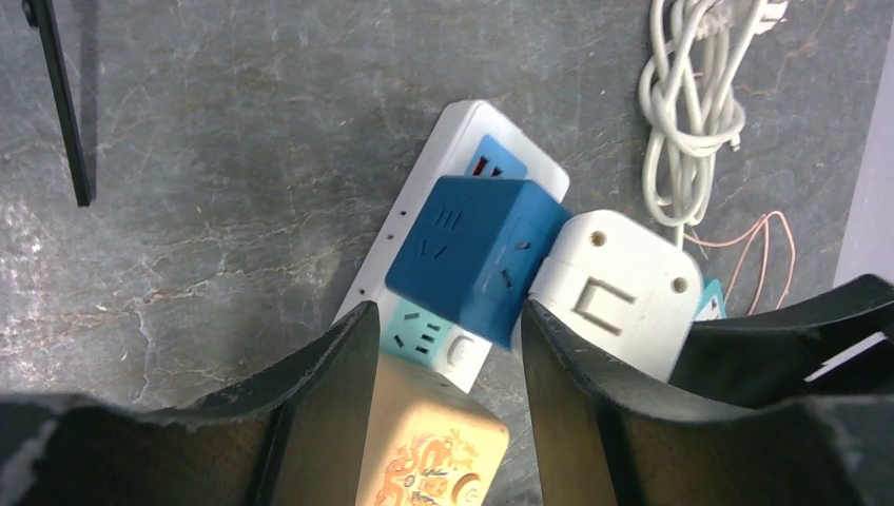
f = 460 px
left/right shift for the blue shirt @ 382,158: Not in view
fingertip advance needed to reach the blue cube plug: 0.026 m
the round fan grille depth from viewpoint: Not in the image
